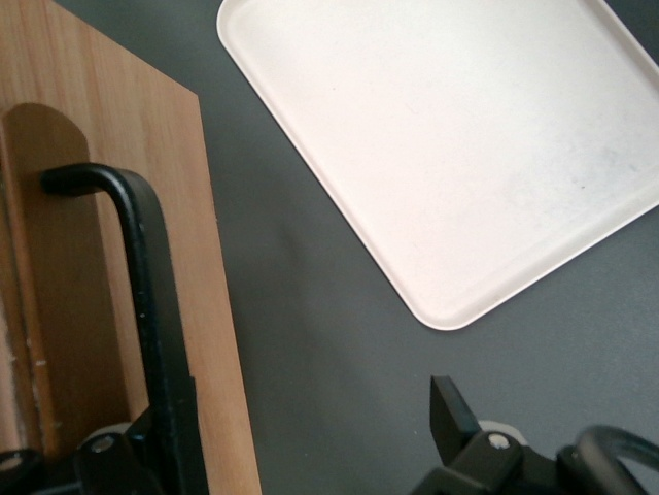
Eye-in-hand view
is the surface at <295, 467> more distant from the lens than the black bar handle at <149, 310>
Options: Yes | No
Yes

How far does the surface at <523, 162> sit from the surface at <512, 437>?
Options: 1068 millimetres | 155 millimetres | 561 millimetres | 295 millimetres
295 millimetres

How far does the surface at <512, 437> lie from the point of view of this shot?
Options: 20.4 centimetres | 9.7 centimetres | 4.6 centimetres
9.7 centimetres

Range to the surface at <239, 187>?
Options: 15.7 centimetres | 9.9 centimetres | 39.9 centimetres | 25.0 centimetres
39.9 centimetres

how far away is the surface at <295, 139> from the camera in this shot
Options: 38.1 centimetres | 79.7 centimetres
38.1 centimetres

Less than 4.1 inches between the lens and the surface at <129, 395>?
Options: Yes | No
No

